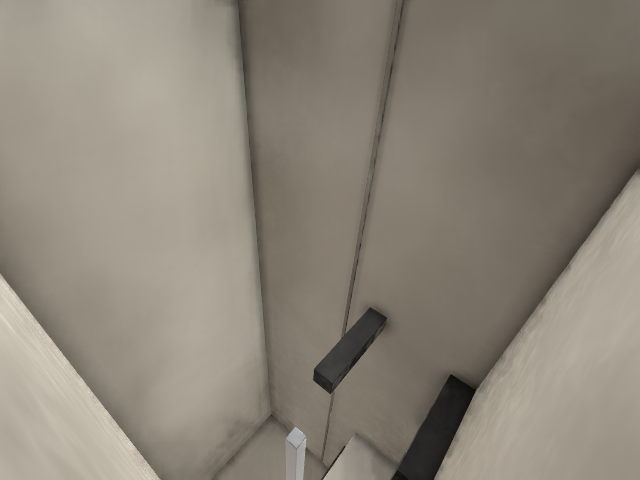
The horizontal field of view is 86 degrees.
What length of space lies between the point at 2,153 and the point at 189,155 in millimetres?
306

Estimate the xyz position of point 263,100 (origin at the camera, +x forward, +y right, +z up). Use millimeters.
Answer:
(755, -124, 305)

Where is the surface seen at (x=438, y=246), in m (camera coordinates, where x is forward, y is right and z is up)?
(0.646, 0.222, -0.012)

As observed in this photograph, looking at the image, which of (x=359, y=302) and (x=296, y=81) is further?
(x=359, y=302)

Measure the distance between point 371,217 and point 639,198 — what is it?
436 mm

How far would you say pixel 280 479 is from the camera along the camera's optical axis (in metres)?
1.635

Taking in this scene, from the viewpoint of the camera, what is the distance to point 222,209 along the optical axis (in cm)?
88.8

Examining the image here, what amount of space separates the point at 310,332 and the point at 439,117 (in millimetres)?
805

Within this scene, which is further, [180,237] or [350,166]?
[180,237]

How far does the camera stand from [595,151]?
16.87 inches

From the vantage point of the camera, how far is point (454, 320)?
0.709m

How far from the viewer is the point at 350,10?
0.539 m

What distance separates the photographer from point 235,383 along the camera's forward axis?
1.376 m

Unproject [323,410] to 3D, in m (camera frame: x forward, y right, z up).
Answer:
(1.377, 0.014, -0.680)

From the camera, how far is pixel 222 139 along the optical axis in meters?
0.788

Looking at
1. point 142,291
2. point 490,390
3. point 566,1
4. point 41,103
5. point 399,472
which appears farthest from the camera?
point 142,291

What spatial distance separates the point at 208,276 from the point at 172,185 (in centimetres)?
31.2

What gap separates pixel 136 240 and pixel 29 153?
253 millimetres

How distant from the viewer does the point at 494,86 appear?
46.4cm

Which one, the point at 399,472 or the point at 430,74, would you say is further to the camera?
the point at 399,472

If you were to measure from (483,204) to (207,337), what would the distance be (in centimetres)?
89.3

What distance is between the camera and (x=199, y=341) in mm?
1064

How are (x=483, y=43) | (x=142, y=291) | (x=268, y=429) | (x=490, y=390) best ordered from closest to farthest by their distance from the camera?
(x=483, y=43), (x=490, y=390), (x=142, y=291), (x=268, y=429)
